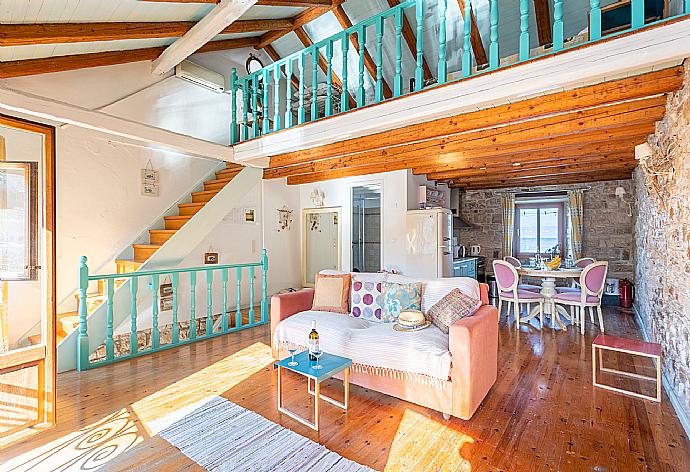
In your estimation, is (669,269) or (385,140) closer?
(669,269)

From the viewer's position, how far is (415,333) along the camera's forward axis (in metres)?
2.87

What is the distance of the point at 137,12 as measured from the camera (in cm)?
340

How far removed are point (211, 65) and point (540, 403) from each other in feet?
21.5

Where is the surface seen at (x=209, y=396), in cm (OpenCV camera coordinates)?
(-111, 132, 293)

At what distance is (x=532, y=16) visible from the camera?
517 centimetres

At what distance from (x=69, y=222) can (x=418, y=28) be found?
4619 millimetres

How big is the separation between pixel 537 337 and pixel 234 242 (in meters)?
4.80

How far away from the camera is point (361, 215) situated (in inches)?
256

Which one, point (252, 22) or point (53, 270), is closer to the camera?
point (53, 270)

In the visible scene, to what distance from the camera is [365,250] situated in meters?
6.50

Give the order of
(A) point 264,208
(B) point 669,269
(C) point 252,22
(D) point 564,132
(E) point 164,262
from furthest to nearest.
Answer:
(A) point 264,208 > (C) point 252,22 > (E) point 164,262 > (D) point 564,132 > (B) point 669,269

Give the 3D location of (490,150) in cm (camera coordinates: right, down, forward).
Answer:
(189, -111, 464)

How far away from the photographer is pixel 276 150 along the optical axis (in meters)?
4.68

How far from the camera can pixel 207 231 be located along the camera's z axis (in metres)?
5.07

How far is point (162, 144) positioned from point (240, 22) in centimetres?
245

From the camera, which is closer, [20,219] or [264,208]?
[20,219]

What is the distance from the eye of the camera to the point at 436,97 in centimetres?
330

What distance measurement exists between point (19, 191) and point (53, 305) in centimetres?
81

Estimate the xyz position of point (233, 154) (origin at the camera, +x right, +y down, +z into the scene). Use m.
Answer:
(-1.63, -1.19, 5.22)

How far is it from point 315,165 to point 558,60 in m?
3.91

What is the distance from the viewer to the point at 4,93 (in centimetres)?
295

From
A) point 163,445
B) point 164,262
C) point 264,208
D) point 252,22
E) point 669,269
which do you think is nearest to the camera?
point 163,445
